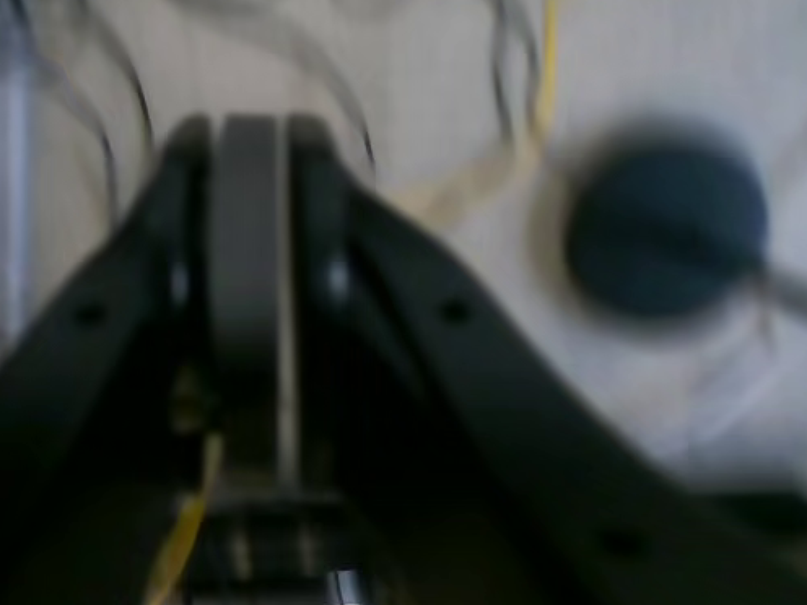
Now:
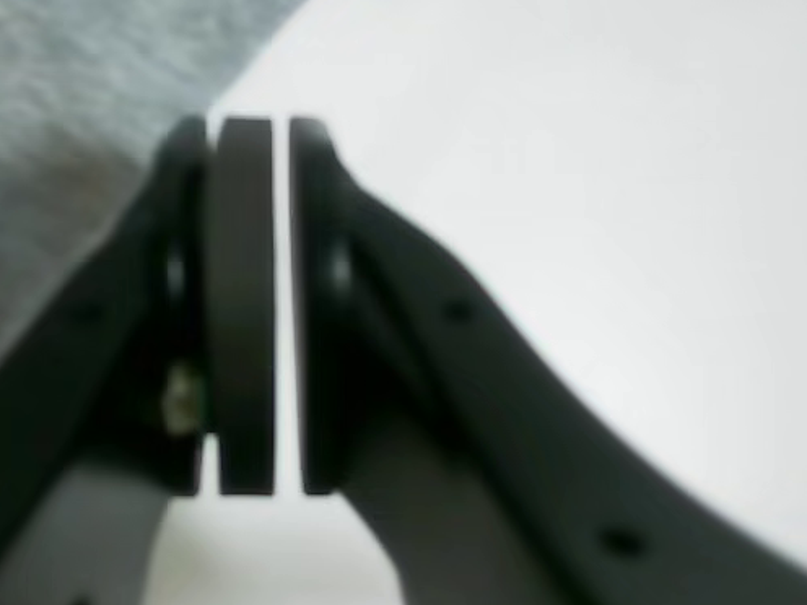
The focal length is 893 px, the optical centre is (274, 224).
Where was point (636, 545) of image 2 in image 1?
on the gripper
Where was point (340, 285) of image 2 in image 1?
on the gripper
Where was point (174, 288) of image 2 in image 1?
on the gripper
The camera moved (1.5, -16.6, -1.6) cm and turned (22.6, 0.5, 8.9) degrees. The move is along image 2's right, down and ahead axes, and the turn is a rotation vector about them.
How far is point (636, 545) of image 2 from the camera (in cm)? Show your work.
Same point in image 1: it moves with the camera, so can't triangulate
Depth by eye ~ 5.9 cm
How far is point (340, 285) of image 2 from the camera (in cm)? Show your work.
Same point in image 1: it moves with the camera, so can't triangulate
Depth by eye ~ 9.2 cm
